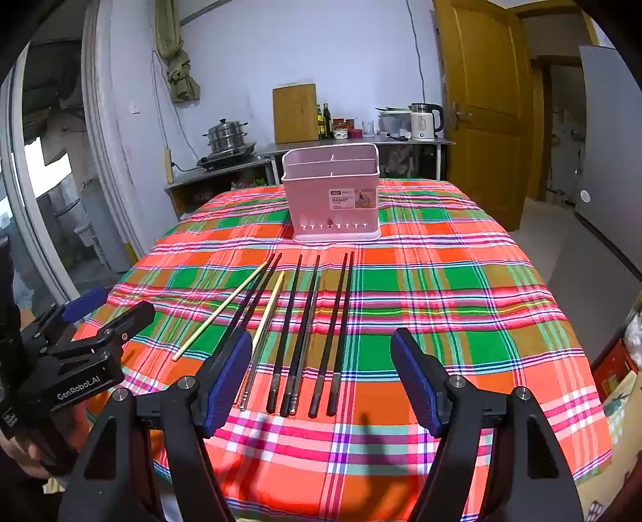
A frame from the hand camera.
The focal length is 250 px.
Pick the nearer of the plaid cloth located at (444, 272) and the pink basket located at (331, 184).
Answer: The plaid cloth.
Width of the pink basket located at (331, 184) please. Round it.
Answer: 14 centimetres.
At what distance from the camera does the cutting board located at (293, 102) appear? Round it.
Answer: 145 centimetres.
